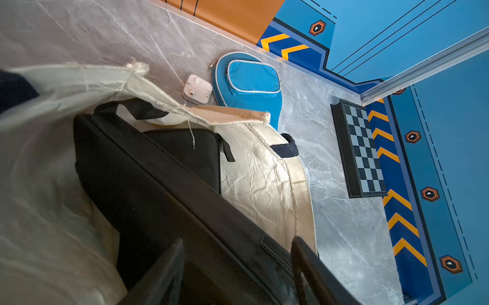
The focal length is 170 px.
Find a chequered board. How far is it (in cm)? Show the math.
Pixel: (372, 183)
Edges: (355, 105), (374, 192)
Size in pixels = √((374 − 355)² + (192 − 105)²) = 89 px
Real size ≈ 30.1 cm
Distance from the camera = focal length × real size / size in pixels = 170 × 30.1 / 89 = 57.5 cm
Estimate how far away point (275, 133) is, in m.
0.255
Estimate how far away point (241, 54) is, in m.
0.455
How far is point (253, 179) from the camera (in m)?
0.321
